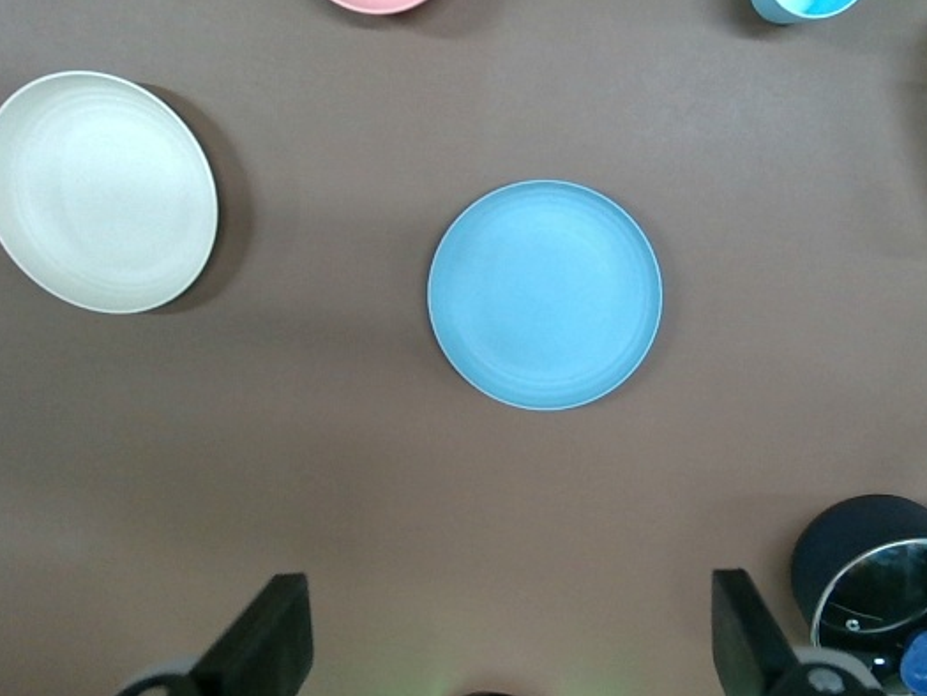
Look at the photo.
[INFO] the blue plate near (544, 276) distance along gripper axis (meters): 0.44
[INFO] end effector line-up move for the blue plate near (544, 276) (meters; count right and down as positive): (0.00, -0.06)
